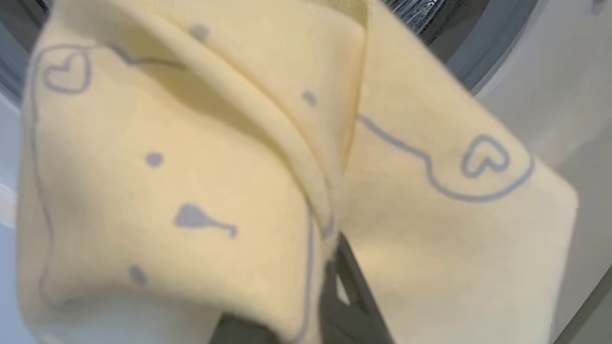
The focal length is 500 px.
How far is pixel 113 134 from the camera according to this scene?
0.266 ft

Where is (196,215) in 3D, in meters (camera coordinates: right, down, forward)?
(-0.017, 0.007, 0.078)

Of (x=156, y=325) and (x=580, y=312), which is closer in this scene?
(x=156, y=325)

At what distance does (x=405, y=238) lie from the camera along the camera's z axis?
0.347ft

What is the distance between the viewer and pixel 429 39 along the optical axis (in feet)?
1.091

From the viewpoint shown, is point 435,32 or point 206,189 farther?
point 435,32

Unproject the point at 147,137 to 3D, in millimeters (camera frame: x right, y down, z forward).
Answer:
(-26, -6, 81)

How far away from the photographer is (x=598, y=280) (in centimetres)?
41.5

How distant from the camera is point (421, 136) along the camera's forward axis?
3.98 inches

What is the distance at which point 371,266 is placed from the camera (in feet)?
0.347

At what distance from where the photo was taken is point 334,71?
93mm

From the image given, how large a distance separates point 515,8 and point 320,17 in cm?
22.2

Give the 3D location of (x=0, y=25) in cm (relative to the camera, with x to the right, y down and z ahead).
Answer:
(-16.8, -8.1, 27.2)

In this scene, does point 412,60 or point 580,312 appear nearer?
point 412,60

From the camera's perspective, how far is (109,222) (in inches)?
3.11

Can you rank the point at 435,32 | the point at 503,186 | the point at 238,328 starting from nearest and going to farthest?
1. the point at 238,328
2. the point at 503,186
3. the point at 435,32

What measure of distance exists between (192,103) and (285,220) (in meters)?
0.025

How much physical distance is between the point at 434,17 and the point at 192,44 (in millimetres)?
294

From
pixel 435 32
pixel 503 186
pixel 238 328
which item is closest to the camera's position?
pixel 238 328

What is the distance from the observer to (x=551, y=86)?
12.16 inches

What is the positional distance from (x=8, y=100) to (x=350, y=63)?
280 mm
